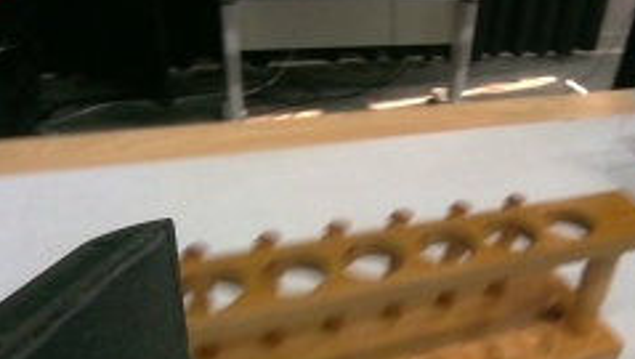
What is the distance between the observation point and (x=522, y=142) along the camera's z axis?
0.489 meters

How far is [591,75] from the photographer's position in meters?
2.399

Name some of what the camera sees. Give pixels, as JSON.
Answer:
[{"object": "wooden rack", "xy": [405, 301]}]

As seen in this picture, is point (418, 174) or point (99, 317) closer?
point (99, 317)

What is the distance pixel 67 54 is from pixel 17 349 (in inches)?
81.33

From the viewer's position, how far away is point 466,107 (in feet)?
1.972

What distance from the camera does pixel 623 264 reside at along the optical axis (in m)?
0.345

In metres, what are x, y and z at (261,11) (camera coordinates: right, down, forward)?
(-0.151, -0.479, 1.747)

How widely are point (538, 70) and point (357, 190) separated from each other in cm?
227.2

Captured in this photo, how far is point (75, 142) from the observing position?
51.4cm

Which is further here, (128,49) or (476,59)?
(476,59)

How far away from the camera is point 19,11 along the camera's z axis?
6.417 ft

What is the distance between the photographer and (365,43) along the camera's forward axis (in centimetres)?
187.5

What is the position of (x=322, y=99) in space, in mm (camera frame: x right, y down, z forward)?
(27, -278, 2083)

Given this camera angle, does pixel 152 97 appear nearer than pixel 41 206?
No

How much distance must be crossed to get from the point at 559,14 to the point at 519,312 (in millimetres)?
2547

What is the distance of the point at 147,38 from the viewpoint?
166.4cm

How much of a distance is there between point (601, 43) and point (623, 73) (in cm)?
129.6
